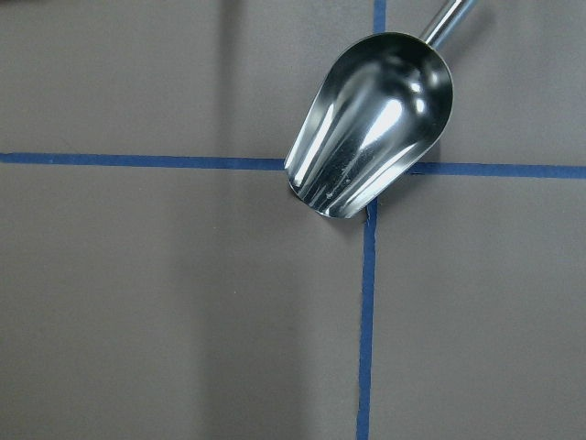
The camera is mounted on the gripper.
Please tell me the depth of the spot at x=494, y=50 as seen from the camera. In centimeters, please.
Depth: 34.6 centimeters.
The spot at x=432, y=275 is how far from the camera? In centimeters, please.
Depth: 34.6 centimeters.
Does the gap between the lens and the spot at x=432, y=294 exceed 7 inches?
yep
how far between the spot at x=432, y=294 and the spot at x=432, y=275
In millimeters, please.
Roughly 16 millimeters.
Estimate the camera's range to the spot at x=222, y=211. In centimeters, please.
About 36.7 centimeters.
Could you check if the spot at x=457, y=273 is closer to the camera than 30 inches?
yep
